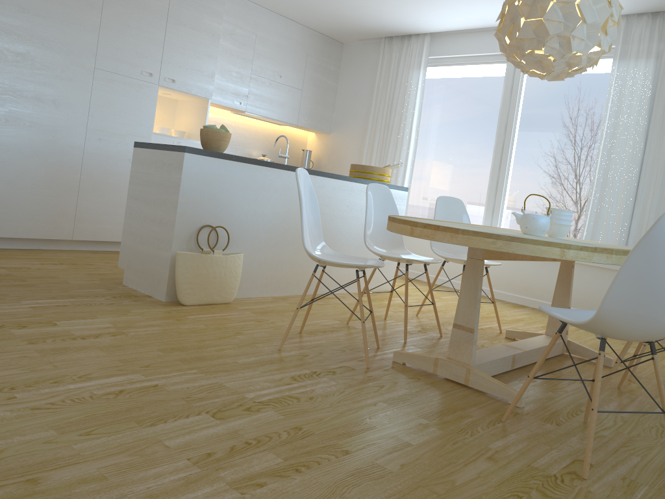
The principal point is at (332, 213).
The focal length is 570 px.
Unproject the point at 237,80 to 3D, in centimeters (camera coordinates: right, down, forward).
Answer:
(-102, -141, 613)

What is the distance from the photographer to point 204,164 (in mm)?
3565

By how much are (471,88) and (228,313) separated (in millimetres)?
3955

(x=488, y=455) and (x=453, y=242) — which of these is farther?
(x=453, y=242)

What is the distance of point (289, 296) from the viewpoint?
4.23 meters

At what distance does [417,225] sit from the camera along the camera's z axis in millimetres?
2370

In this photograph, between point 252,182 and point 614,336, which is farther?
point 252,182

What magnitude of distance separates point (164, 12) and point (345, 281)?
9.54 ft

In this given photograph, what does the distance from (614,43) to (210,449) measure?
5.02 metres

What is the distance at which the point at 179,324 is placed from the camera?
301 centimetres

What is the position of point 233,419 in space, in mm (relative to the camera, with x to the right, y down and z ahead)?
(-329, 685, 1911)

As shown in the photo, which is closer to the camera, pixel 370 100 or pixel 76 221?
pixel 76 221

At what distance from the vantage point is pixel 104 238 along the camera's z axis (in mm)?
5039

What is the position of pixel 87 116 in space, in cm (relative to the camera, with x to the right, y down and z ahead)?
(-204, -80, 479)

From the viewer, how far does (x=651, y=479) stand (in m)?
1.91

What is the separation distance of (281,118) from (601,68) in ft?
11.0

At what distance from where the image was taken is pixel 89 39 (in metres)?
4.72

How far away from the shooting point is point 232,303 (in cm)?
372

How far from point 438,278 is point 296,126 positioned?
2513mm

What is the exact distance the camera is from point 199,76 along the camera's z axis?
5.55 metres

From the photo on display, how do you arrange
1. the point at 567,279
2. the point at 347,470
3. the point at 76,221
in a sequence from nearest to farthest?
the point at 347,470 → the point at 567,279 → the point at 76,221

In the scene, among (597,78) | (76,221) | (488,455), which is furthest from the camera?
(597,78)

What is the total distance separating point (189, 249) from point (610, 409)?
2440 mm
